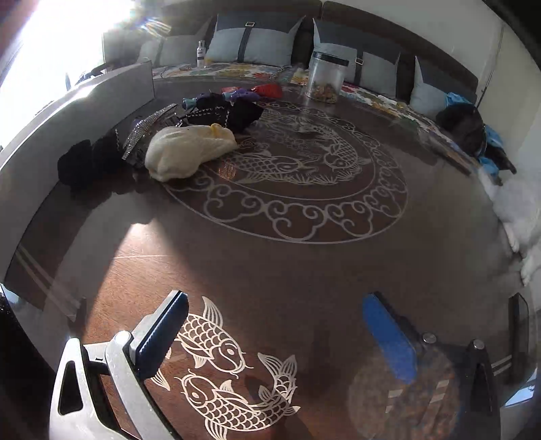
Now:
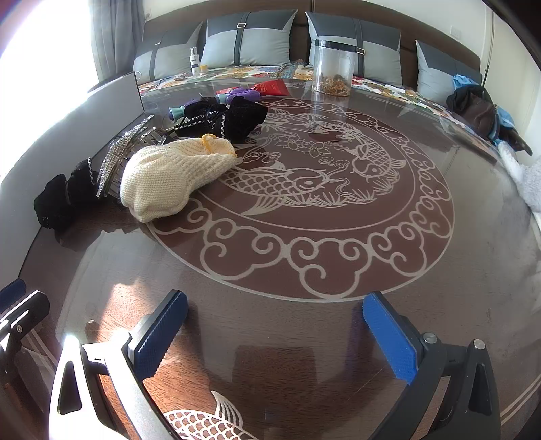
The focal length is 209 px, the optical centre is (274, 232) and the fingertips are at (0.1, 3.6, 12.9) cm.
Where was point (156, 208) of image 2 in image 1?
[174, 171]
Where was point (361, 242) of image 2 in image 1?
[320, 208]
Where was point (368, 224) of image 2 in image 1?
[327, 198]
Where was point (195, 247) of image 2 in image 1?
[200, 200]
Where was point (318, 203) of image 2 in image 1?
[291, 181]
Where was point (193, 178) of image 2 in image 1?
[204, 154]
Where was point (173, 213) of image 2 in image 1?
[186, 176]
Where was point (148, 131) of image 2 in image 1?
[170, 115]
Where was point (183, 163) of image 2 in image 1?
[198, 142]
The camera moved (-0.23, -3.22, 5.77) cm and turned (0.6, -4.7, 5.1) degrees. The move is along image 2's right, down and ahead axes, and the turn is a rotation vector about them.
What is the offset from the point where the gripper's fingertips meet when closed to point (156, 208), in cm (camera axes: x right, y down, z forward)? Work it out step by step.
Same point in image 1: (174, 171)
Lens distortion: large, but it has little effect on this depth
Without the rotation = (174, 171) rotated by (-0.6, 4.7, -5.1) degrees = (190, 184)
Shift in x = 190 - 156 = 34 px
Pixels from centre = 190 - 274 = -84 px
Depth = (focal length × move right - pixels from centre × move ahead) / shift = (209 × (-0.23) - (-84) × 5.77) / 34 = (-48.07 - (-484.68)) / 34 = 436.61 / 34 = 12.8 cm
Right of the camera ≈ -8.1 cm
Down from the camera ≈ -1.6 cm
Offset = (right, down, depth) - fingertips = (-8.1, -1.6, 12.8) - (0.1, 3.6, 12.9) = (-8.2, -5.2, -0.1) cm
Between the fingers? no
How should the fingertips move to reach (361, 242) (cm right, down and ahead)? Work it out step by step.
Same point in image 1: (320, 208)
Lens distortion: small
Without the rotation = (320, 208) rotated by (-0.6, 4.7, -5.1) degrees = (336, 205)
Shift in y = 205 - 242 = -37 px
Pixels from centre = 205 - 232 = -27 px
Depth = (focal length × move down - pixels from centre × move ahead) / shift = (209 × (-3.22) - (-27) × 5.77) / (-37) = (-672.98 - (-155.79)) / (-37) = -517.19 / (-37) = 14.0 cm
Right of the camera ≈ 6.3 cm
Down from the camera ≈ 0.7 cm
Offset = (right, down, depth) - fingertips = (6.3, 0.7, 14.0) - (0.1, 3.6, 12.9) = (6.2, -2.9, 1.1) cm
Between the fingers? no
